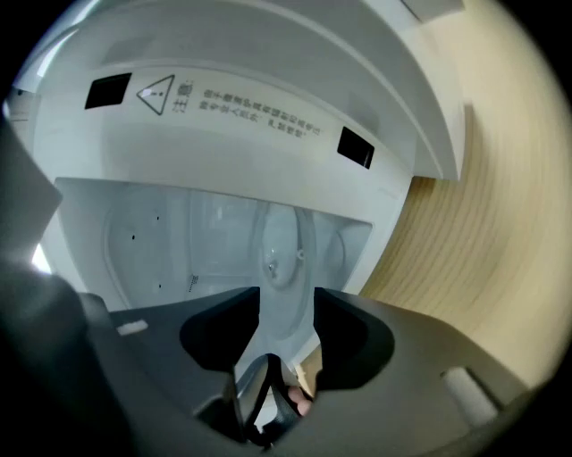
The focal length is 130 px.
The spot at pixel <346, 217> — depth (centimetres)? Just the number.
6.3
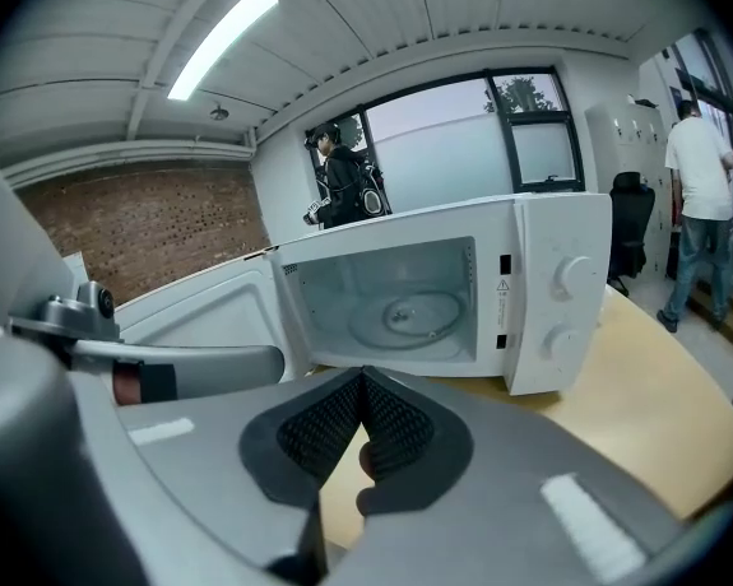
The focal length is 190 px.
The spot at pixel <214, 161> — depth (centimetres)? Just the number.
203.7
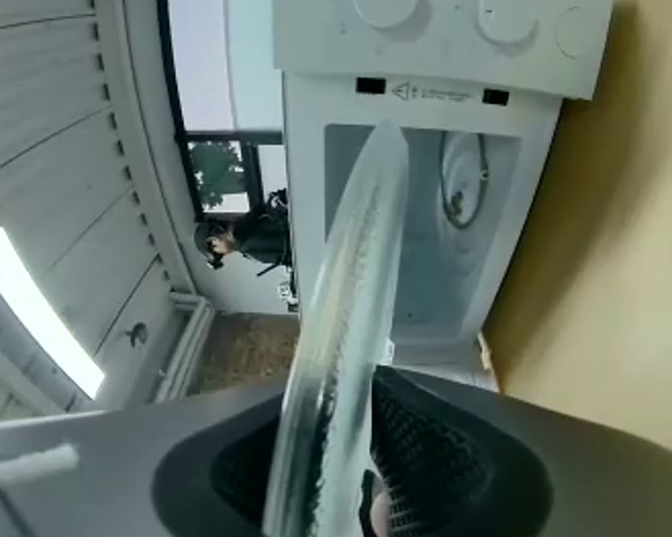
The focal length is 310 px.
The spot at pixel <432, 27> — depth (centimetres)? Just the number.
14.7
